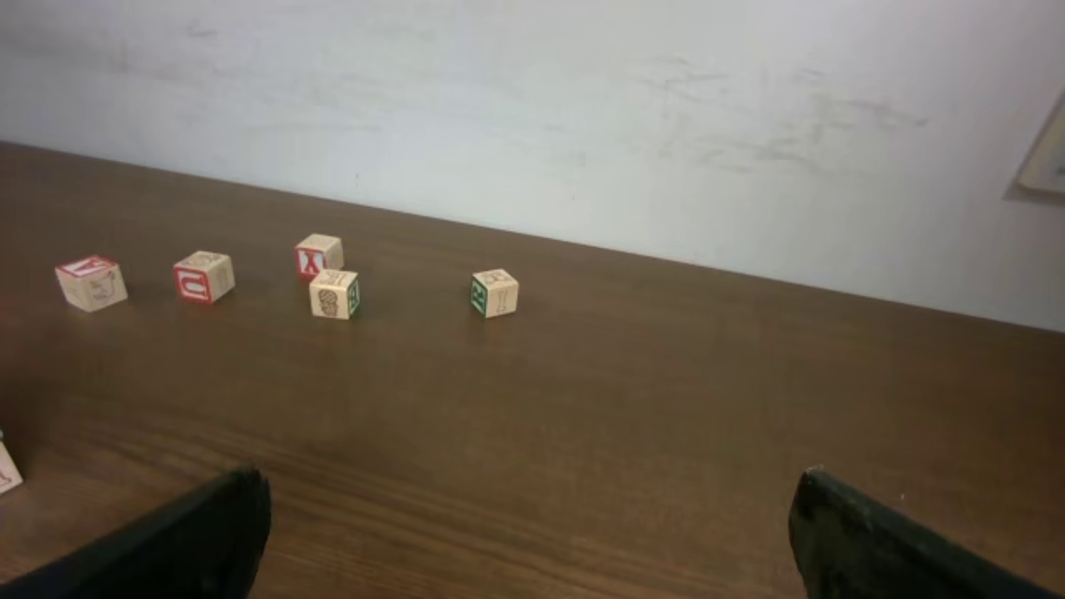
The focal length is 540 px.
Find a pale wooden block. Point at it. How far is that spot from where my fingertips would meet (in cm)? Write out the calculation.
Where the fingertips would meet: pixel (526, 496), depth ≈ 9.5 cm
Pale wooden block: pixel (90, 277), depth ≈ 41.4 cm
Ahead = object depth - fingertip depth = 41.4 - 9.5 = 31.9 cm
Right of the fingertips ≈ -33.8 cm
Down from the fingertips ≈ -5.1 cm
Distance = √(ahead² + right² + down²) = √(31.9² + (-33.8)² + (-5.1)²) = 46.8 cm
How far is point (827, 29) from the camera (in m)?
0.492
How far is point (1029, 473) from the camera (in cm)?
37.5
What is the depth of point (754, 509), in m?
0.321
